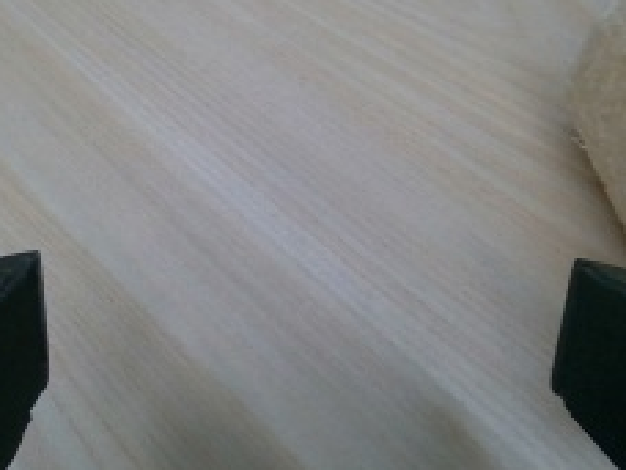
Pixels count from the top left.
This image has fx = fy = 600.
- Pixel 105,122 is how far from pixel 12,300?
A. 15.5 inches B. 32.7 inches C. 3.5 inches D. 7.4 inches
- C
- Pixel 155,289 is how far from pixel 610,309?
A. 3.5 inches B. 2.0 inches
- A
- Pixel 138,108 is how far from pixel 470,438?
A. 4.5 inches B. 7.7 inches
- A
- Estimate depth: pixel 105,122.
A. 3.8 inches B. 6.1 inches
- B
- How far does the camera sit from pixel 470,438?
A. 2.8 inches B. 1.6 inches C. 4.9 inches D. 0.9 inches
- C
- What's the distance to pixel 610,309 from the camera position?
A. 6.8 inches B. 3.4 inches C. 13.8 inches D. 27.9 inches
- B
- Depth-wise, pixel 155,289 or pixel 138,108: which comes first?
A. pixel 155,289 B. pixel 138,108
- A
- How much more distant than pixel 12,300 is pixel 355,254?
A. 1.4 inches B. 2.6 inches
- B
